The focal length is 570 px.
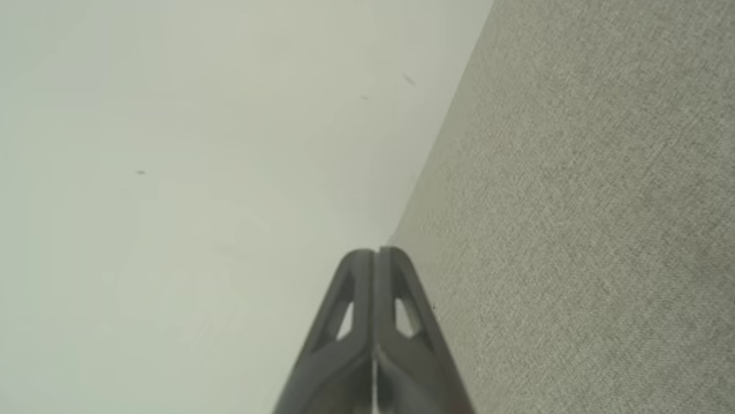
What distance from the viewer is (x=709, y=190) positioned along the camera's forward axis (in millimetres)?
179

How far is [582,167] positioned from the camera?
0.812 ft

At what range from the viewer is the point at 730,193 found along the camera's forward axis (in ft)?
0.561

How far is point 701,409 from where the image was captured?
6.22 inches

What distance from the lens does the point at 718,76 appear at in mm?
191

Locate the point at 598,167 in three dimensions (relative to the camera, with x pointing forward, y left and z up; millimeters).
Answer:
(238, -99, 17)

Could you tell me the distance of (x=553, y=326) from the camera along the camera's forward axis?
236mm

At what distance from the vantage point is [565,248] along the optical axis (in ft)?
0.808

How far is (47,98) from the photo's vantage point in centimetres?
47.6

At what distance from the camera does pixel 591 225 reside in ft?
0.765
